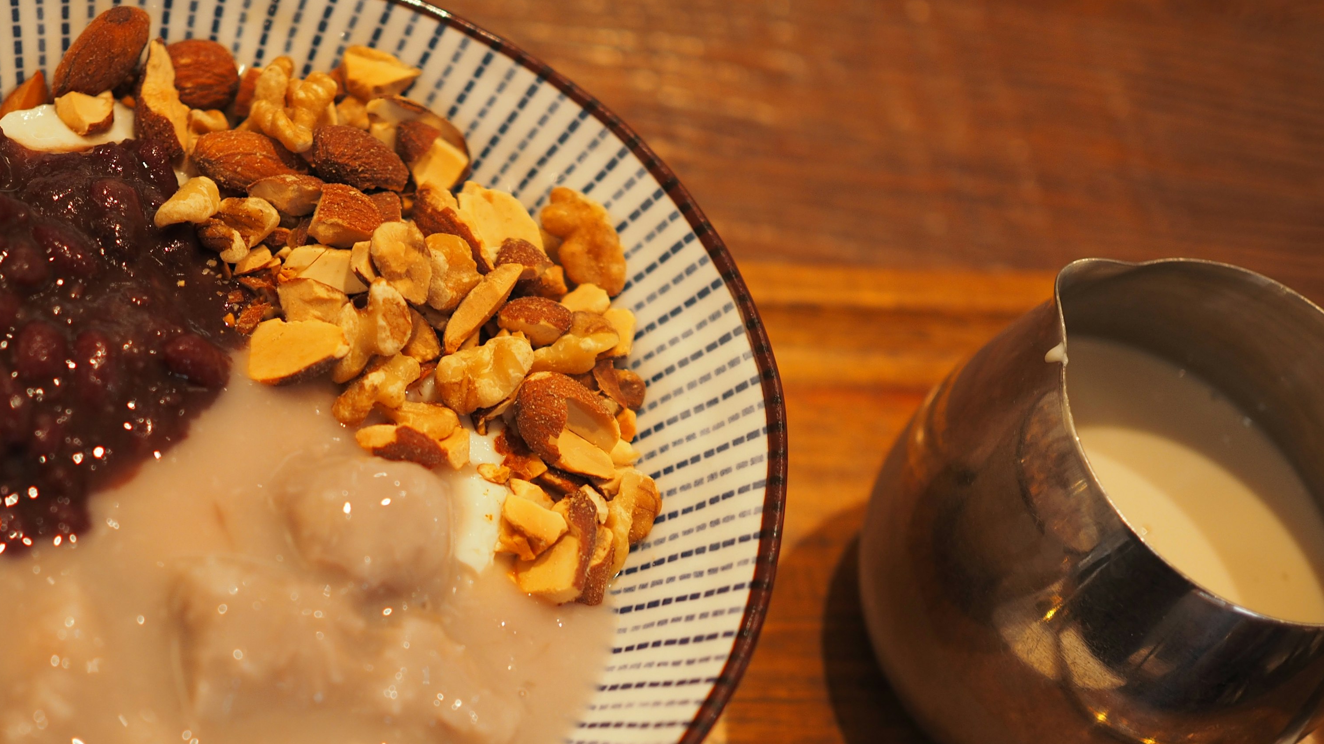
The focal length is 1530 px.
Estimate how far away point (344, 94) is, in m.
0.256
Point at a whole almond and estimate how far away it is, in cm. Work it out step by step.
Location: (240, 158)
Edge pixels: (189, 155), (302, 165)
Size in pixels = sqrt((302 - 189)^2 + (165 - 155)^2) = 113 px
True size ≈ 1.8 cm
Depth = focal length * true size / size in pixels = 1530 * 1.8 / 113 = 24.4 cm
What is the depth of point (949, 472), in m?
0.233
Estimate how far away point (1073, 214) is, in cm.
33.8
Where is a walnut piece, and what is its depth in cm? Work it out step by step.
Location: (586, 239)
Edge pixels: (552, 190), (619, 293)
Size in pixels = sqrt((619 - 552)^2 + (293 - 190)^2) = 123 px
True size ≈ 2.0 cm
Depth = focal length * true size / size in pixels = 1530 * 2.0 / 123 = 24.9 cm
